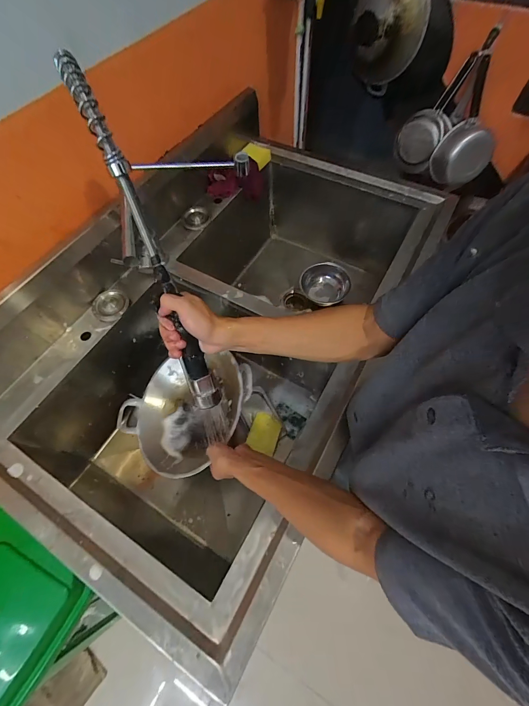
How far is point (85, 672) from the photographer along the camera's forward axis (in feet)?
3.59

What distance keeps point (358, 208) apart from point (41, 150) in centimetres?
84.9

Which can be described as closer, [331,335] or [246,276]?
[331,335]

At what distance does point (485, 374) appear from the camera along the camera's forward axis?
23.4 centimetres

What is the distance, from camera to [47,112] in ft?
1.65

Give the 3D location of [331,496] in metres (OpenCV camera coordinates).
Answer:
(0.089, 0.192, 0.405)

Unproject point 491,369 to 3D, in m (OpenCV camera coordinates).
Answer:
(0.172, 0.012, 0.230)

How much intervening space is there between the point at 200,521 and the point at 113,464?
30.5 cm

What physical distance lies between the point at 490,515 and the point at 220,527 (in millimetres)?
732

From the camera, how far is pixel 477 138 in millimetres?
1005

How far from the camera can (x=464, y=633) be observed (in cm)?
22.8

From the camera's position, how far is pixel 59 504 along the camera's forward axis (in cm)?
54.2

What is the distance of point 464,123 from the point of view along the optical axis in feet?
3.27

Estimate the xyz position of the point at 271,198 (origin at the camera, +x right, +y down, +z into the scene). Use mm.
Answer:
(24, -557, 1093)

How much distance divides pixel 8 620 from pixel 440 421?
2.657ft

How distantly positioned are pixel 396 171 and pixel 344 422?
1.04 meters

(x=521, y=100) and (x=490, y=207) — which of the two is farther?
(x=521, y=100)

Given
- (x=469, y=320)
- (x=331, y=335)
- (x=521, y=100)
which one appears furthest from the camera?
(x=521, y=100)

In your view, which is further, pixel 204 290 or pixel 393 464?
pixel 204 290

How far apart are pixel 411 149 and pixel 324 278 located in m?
0.54

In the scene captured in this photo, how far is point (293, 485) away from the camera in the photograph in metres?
0.44

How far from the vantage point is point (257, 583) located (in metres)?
0.47

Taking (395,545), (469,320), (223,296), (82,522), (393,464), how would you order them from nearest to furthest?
(469,320), (395,545), (393,464), (82,522), (223,296)
